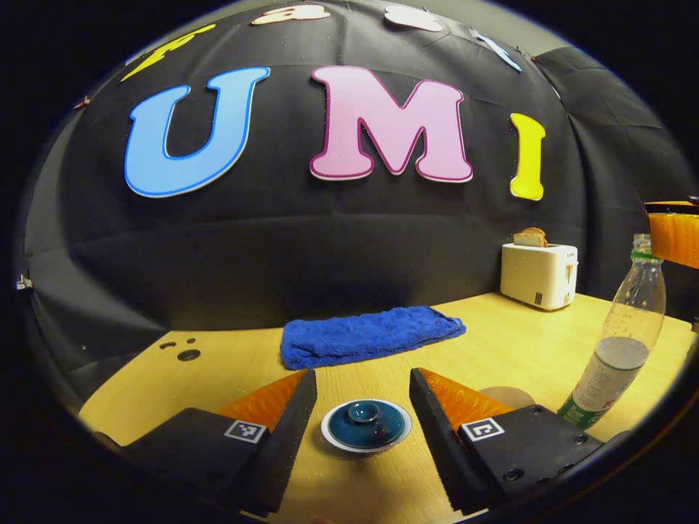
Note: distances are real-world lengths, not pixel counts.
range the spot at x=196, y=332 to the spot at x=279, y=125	56.0 cm
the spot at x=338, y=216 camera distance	42.4 cm
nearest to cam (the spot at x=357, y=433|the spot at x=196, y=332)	the spot at x=357, y=433
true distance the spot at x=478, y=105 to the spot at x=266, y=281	68.5 cm
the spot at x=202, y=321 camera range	45.9 cm
